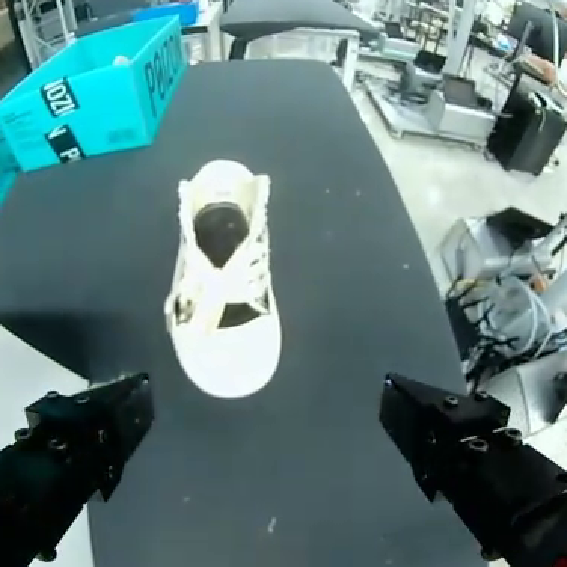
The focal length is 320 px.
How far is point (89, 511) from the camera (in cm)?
19.3
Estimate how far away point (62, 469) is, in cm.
4.7
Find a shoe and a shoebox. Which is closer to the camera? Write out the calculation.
Shoe: at (220, 305), depth ≈ 24.7 cm
Shoebox: at (94, 101), depth ≈ 38.9 cm
Depths: 24.7 < 38.9
Closer to the camera: shoe
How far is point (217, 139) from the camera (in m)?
0.483
